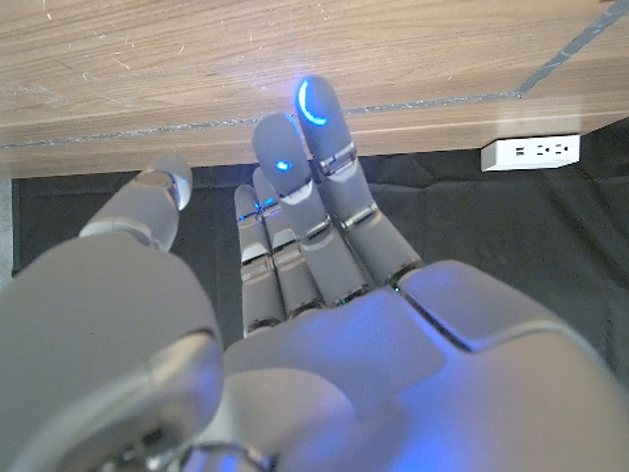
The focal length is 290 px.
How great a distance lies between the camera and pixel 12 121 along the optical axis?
1.344ft

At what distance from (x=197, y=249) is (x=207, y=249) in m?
0.029

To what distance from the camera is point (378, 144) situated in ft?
1.912

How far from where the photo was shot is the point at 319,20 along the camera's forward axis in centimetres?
23.8

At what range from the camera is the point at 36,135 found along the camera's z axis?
18.61 inches

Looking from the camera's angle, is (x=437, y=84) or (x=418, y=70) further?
(x=437, y=84)

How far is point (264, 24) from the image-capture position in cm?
23.8

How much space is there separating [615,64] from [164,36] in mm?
449

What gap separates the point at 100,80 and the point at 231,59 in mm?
155

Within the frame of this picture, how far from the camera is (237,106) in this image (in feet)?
1.278

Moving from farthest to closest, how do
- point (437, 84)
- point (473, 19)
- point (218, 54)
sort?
1. point (437, 84)
2. point (218, 54)
3. point (473, 19)

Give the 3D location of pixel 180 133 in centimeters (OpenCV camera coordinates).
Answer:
(-22.7, -15.9, 48.4)

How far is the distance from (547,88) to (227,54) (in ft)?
1.236

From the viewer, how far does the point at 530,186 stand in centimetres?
62.2

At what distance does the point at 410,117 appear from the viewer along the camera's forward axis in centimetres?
45.0

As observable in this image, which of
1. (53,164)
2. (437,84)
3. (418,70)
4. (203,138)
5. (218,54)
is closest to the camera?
(218,54)

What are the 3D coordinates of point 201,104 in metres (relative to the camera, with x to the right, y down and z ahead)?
(-0.149, -0.157, 0.377)

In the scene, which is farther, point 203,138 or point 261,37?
point 203,138

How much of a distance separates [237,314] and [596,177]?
31.01 inches

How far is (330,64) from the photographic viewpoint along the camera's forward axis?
301 millimetres

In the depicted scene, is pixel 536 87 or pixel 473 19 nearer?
pixel 473 19

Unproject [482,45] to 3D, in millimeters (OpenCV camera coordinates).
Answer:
(153, -161, 282)

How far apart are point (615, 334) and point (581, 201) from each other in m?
0.238
